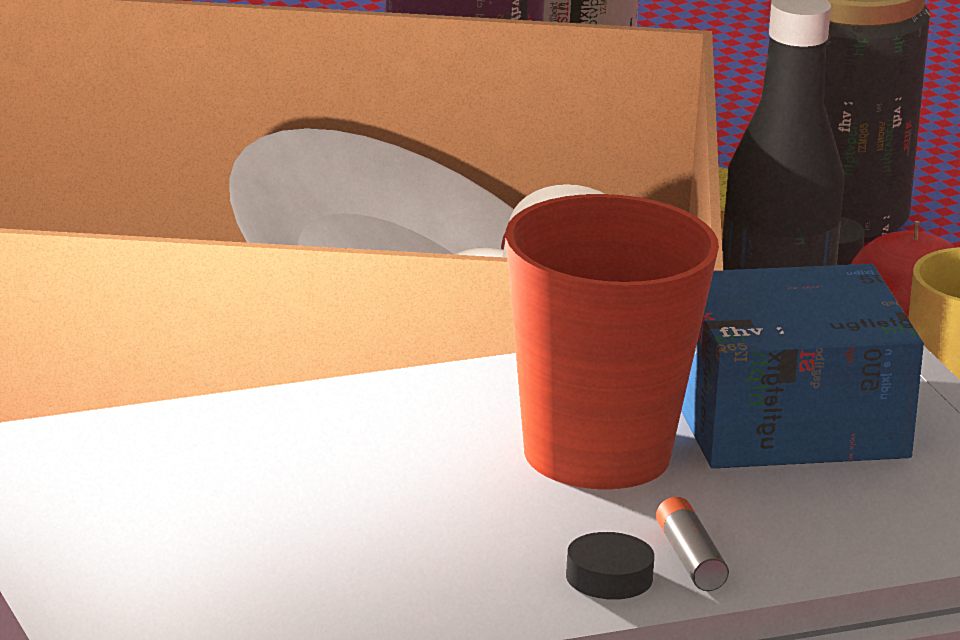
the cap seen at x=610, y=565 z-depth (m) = 1.7
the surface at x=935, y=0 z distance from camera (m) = 2.9
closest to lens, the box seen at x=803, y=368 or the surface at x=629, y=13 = box seen at x=803, y=368
